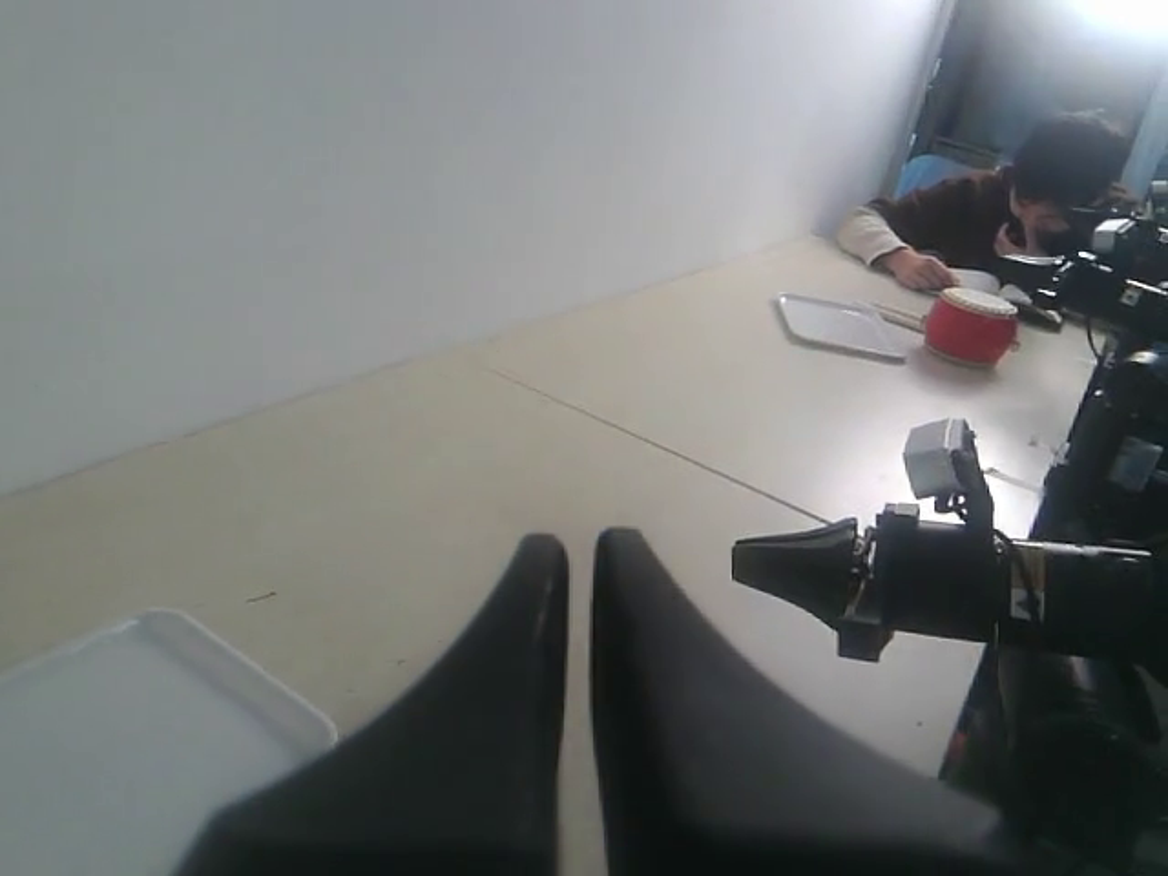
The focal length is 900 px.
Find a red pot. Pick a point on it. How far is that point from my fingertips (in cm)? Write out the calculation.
Where the fingertips would meet: pixel (593, 637), depth ≈ 12.0 cm
Red pot: pixel (968, 327), depth ≈ 137.6 cm
Forward = object depth - fingertip depth = 137.6 - 12.0 = 125.6 cm
Right of the fingertips ≈ 58.8 cm
Down from the fingertips ≈ -13.8 cm
Distance = √(forward² + right² + down²) = √(125.6² + 58.8² + (-13.8)²) = 139.4 cm
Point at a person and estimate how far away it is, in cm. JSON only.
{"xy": [986, 203], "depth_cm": 177.0}
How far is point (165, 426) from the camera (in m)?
0.823
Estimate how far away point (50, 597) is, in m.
0.651
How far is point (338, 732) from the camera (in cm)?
58.1
